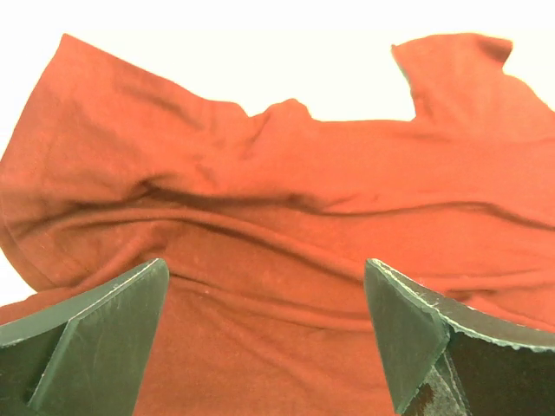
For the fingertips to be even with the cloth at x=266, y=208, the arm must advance 10.1 cm.
